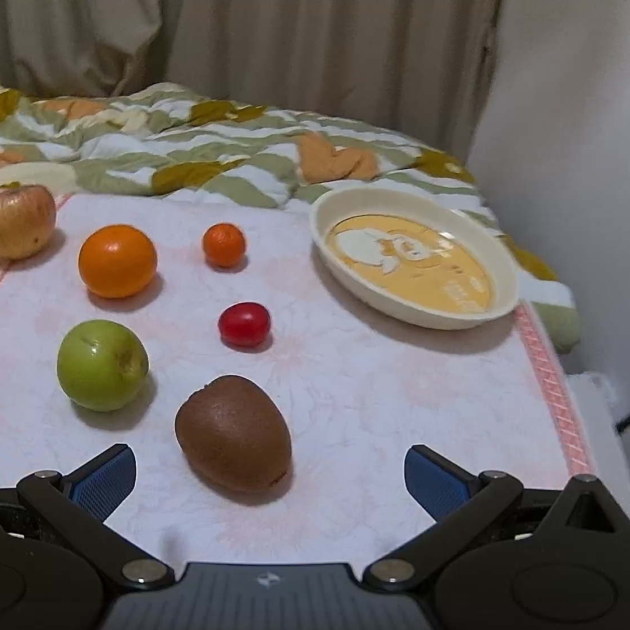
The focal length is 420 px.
<question>Is the brown kiwi to the right of the green apple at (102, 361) or to the left of it, in the image?</question>
<answer>right</answer>
<question>The brown kiwi is where the big orange at (118, 259) has to end up. Which way does it move, left or right?</question>
<answer>right</answer>
<question>Is the brown kiwi less than 0.03 m in width?</question>
<answer>no</answer>
